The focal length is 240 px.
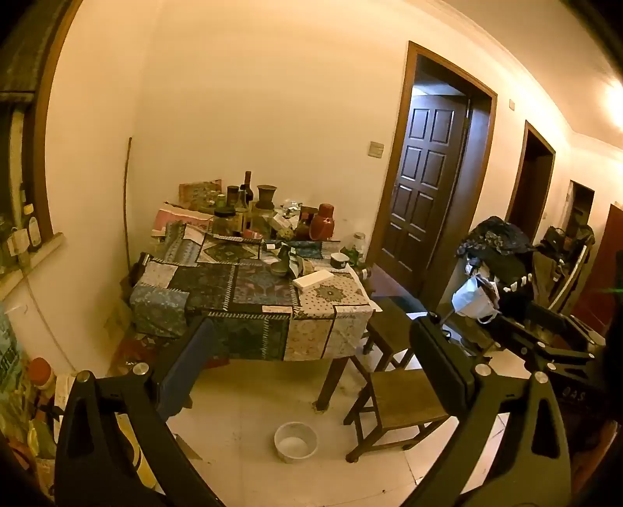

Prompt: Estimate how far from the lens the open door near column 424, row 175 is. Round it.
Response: About 193 cm.

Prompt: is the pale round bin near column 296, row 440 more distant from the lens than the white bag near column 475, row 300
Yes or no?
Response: No.

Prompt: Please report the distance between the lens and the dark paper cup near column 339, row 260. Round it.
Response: About 91 cm.

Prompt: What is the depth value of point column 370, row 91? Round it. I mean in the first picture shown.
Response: About 105 cm.

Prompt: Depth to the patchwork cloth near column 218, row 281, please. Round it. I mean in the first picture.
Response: About 71 cm.

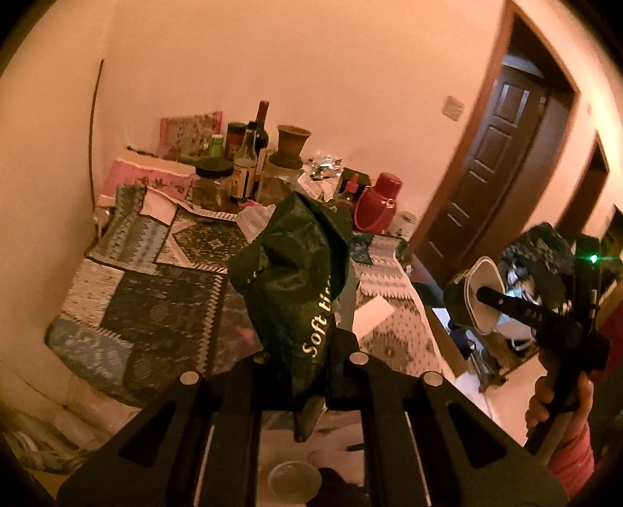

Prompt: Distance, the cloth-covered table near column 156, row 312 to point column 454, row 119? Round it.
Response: About 110 cm.

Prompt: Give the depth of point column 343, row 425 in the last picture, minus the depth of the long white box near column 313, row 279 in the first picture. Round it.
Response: -51 cm.

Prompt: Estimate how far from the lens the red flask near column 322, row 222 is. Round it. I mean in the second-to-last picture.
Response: About 99 cm.

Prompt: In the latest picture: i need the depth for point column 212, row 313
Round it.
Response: About 36 cm.

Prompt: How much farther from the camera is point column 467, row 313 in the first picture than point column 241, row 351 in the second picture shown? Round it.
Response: 101 cm.

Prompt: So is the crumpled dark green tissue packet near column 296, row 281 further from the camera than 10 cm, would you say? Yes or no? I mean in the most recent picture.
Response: No.

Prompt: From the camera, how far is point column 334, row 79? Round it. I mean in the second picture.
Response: About 63 cm.

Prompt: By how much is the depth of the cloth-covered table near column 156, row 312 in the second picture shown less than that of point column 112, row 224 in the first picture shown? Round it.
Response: 61 cm.

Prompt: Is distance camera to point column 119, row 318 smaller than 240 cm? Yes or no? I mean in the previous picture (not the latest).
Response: Yes.

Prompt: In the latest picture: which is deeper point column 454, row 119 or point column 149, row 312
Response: Point column 454, row 119.

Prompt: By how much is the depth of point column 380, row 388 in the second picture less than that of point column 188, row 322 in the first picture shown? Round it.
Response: 52 cm.

